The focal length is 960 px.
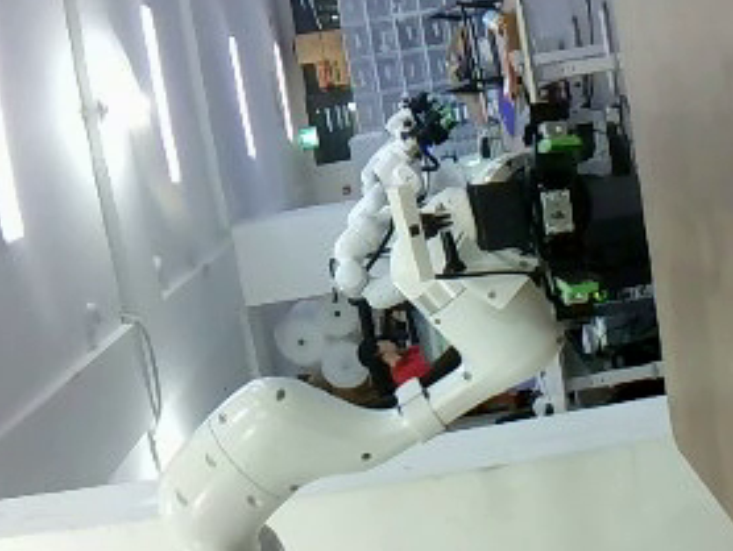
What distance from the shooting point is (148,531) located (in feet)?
6.558

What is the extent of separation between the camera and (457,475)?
1904 millimetres

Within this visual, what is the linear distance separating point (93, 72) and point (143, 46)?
2.686 feet

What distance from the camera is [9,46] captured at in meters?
3.496

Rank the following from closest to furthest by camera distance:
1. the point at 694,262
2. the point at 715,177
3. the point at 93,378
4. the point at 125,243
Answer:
1. the point at 715,177
2. the point at 694,262
3. the point at 93,378
4. the point at 125,243

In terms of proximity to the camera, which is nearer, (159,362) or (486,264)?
(486,264)

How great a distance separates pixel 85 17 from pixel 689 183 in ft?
13.128

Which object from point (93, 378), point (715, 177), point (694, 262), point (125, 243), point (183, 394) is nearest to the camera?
point (715, 177)

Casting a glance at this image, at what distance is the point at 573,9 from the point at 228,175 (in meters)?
2.639

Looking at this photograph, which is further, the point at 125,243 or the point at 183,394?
the point at 183,394

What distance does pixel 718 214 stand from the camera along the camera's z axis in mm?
738

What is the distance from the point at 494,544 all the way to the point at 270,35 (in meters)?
5.345

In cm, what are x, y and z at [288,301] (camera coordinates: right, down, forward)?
(-54.8, 18.2, 660.4)

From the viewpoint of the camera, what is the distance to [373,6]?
632.3 centimetres

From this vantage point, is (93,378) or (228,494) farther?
(93,378)

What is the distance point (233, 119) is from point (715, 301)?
233.44 inches

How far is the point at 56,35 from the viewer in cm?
397.1

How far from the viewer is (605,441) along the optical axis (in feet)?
6.290

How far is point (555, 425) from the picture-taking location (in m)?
2.073

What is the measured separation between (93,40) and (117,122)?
43.2cm

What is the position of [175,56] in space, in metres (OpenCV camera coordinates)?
(-1.194, -1.358, 5.682)

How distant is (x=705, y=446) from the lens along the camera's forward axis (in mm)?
876

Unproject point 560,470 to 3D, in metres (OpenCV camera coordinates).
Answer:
(0.400, 0.405, 1.899)
